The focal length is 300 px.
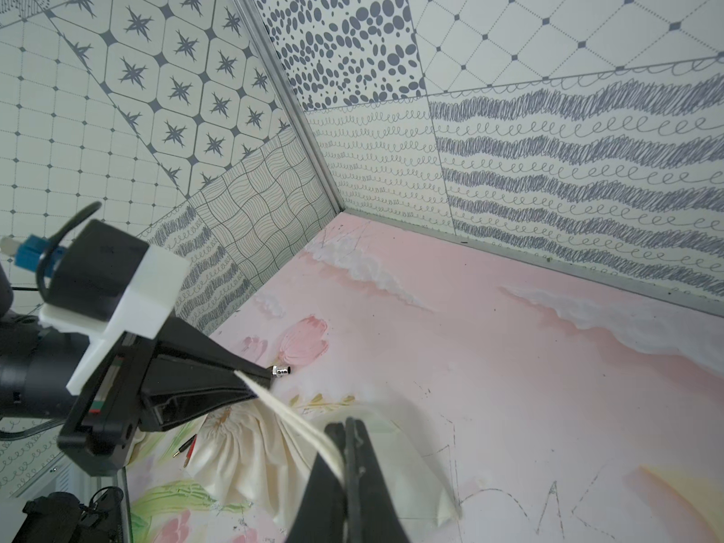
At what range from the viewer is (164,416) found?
0.192 metres

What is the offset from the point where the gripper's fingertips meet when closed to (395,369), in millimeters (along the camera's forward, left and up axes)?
(389, -57, -94)

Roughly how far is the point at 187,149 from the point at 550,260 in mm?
736

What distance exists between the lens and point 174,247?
0.658 metres

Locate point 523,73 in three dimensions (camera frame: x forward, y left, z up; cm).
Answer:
(38.3, -19.7, 22.7)

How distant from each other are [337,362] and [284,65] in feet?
2.053

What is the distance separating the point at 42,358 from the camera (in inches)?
6.48

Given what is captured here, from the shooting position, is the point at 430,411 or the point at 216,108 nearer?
the point at 430,411

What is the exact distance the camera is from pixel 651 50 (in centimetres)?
30.3

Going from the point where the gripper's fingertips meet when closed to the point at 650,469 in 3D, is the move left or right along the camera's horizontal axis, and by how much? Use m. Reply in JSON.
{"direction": "right", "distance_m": 0.286}

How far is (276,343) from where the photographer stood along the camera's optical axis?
2.025ft

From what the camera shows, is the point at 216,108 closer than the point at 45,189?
No

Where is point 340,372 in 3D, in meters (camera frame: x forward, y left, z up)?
(0.517, 0.038, -0.158)

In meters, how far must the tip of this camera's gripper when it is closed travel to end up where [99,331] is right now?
0.120

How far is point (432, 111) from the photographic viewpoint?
503 mm

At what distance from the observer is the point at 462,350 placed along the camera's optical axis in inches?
18.46

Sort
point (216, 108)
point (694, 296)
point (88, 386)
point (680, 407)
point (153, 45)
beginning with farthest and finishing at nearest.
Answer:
point (216, 108), point (153, 45), point (694, 296), point (680, 407), point (88, 386)

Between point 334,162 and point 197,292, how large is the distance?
46.9 cm

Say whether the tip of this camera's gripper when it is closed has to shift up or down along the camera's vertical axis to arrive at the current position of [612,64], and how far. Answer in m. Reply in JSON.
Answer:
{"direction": "up", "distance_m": 0.247}

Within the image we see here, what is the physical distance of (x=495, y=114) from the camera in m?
0.438

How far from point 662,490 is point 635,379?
10.5cm

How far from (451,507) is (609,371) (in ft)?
0.787

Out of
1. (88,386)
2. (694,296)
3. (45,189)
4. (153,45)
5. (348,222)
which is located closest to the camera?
(88,386)

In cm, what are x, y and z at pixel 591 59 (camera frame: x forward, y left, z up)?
(33.4, -24.1, 20.9)

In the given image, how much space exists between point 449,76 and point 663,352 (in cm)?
42.3

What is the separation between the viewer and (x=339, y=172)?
82.0cm

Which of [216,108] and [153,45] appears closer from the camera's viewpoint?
[153,45]
